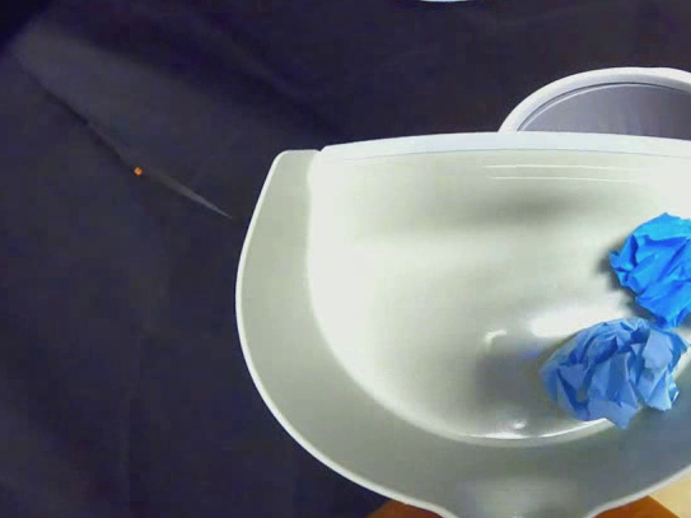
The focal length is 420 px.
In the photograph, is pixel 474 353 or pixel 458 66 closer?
pixel 474 353

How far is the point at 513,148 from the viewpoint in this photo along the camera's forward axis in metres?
0.14

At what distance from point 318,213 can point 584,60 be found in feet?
1.40

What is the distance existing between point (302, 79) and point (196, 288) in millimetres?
433

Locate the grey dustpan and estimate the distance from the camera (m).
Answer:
[466, 283], 0.148 m

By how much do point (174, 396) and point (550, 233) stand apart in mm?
681

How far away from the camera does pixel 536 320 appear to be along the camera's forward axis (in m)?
0.13

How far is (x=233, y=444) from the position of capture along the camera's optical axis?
2.114ft

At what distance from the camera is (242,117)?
552 mm

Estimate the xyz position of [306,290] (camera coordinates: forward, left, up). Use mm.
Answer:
(168, 17, -14)

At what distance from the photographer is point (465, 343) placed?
142 millimetres

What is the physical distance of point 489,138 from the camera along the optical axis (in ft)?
0.49

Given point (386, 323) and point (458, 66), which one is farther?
point (458, 66)

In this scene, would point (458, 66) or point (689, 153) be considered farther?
point (458, 66)

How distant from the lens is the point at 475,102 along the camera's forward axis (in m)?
0.51

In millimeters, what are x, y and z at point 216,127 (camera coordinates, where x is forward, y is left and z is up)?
(562, 208, 217)

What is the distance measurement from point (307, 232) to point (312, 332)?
4.8 cm

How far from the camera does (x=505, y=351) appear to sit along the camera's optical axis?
0.13m

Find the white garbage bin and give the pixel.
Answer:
(638, 98)
